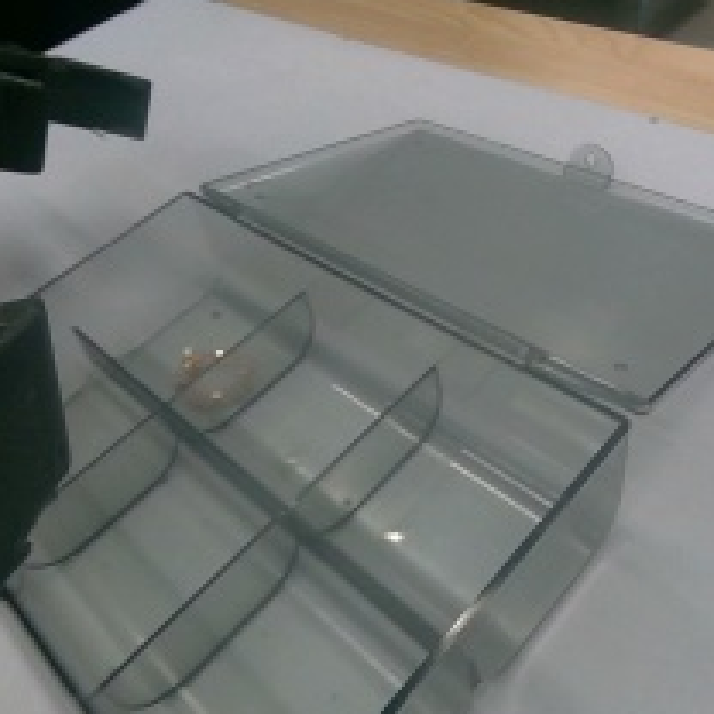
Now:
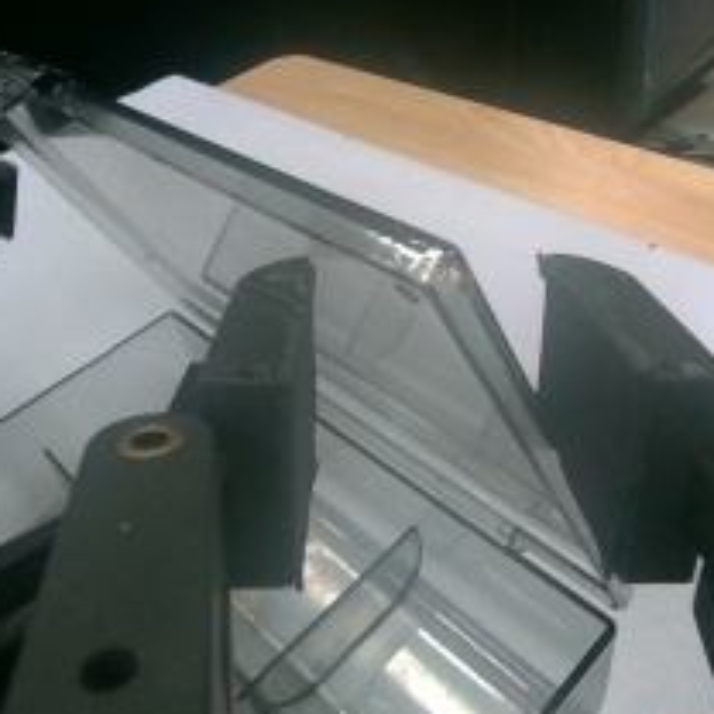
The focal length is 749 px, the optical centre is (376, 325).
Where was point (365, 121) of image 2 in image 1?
[364, 26]
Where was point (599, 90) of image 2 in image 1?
[595, 9]
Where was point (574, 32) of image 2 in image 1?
out of view
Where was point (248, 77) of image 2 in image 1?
out of view
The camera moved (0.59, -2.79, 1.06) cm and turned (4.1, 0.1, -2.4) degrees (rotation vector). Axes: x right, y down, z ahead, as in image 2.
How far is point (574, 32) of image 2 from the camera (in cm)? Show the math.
In image 1: out of view, so can't triangulate
Depth by eye ≈ 145.4 cm
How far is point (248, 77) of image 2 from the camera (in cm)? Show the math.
In image 1: out of view, so can't triangulate
Depth by eye ≈ 59.9 cm
